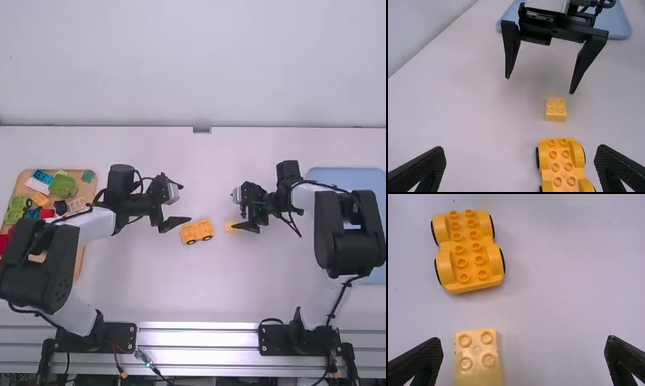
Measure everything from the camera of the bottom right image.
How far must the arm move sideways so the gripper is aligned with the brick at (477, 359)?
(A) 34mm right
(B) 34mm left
(B) 34mm left
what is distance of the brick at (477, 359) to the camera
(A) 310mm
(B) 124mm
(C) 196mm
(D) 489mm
(B) 124mm
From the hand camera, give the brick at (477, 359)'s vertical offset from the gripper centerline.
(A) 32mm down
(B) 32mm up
(A) 32mm down
